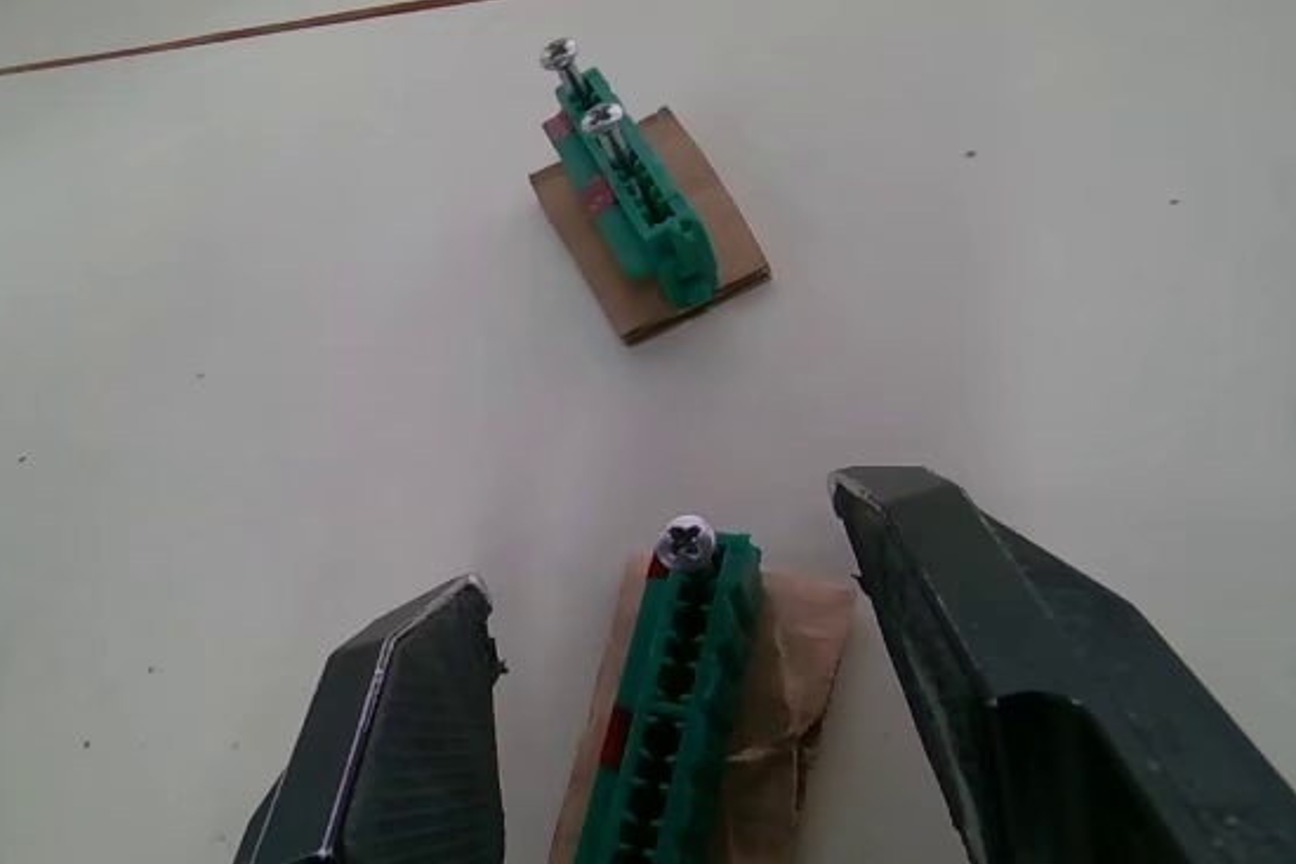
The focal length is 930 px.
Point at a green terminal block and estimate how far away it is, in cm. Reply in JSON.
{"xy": [653, 808], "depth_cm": 9.5}
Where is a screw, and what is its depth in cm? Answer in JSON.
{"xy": [689, 542], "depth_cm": 10.8}
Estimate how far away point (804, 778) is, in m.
0.101
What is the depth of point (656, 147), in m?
0.152
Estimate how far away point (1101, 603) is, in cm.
6.8
